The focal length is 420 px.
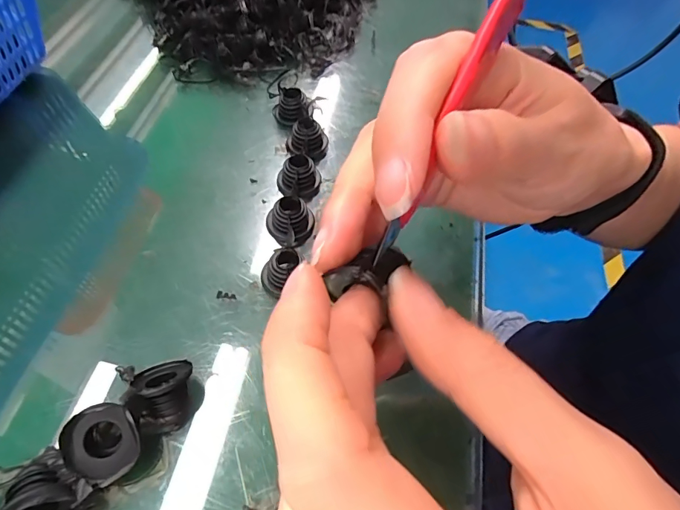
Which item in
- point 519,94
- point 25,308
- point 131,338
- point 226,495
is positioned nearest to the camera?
point 519,94

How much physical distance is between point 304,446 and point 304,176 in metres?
0.205

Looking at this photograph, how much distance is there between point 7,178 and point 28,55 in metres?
0.092

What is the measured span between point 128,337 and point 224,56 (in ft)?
1.344

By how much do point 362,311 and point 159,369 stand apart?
0.127 metres

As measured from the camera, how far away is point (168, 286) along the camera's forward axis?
1.919 feet

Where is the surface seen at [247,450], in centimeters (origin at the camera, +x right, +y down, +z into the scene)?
(-4.2, 8.7, 18.3)

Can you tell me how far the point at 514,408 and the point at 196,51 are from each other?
33.9cm

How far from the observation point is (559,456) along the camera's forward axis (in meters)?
0.091

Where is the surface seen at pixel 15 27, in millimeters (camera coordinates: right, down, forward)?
(-217, -152, 261)

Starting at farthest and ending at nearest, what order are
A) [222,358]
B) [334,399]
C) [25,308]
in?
1. [222,358]
2. [25,308]
3. [334,399]

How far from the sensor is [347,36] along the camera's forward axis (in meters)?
0.352

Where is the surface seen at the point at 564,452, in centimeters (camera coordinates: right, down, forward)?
(4.5, 4.0, 9.1)

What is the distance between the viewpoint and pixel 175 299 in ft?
1.943

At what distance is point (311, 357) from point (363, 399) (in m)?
0.026

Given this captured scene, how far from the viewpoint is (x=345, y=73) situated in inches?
13.26

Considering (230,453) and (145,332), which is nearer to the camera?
(230,453)

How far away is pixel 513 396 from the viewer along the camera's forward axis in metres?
0.096

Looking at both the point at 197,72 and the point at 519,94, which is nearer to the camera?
the point at 519,94

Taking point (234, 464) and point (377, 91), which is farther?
point (377, 91)

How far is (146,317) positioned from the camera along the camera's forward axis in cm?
56.6

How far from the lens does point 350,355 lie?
0.334 feet

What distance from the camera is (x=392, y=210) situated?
0.099 m
